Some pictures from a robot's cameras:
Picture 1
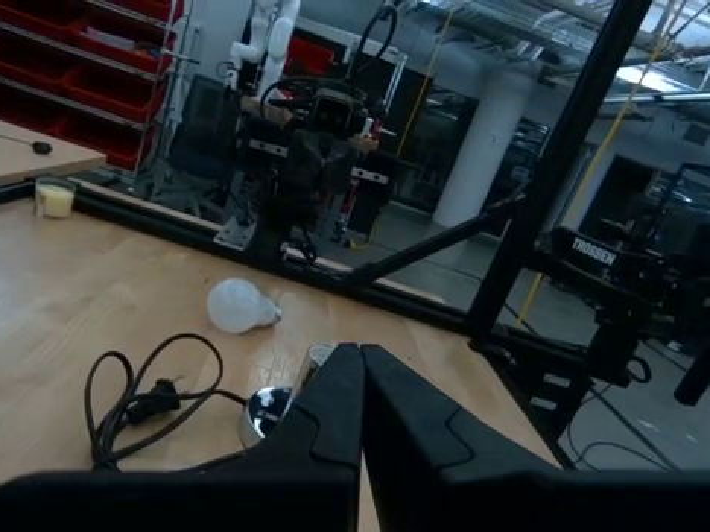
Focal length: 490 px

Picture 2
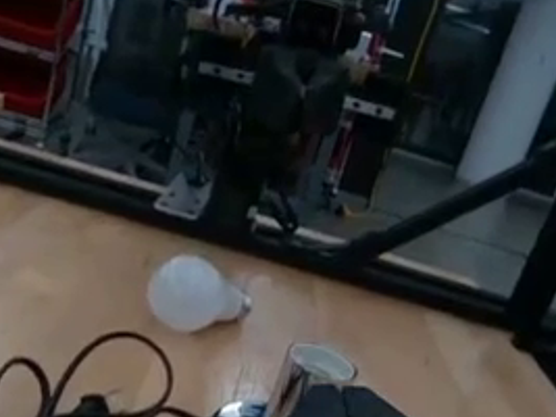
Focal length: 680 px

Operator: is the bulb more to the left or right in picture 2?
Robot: left
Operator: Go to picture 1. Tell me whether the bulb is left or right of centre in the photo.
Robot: left
